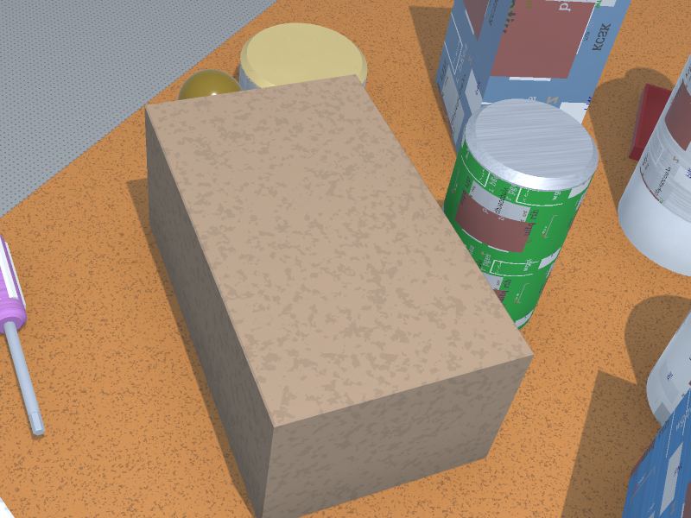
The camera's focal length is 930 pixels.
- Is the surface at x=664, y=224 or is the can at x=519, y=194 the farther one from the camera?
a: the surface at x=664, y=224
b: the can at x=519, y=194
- a
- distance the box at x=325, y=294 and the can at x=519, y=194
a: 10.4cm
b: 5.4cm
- a
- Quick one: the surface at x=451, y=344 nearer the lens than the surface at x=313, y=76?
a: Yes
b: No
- a
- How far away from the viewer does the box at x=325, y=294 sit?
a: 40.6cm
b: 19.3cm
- a
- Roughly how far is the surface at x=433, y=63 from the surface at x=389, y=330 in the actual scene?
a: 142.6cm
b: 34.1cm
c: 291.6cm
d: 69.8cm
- b
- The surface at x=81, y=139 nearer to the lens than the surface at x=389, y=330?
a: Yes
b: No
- b
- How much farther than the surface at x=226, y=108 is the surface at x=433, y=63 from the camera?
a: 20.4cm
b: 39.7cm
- a
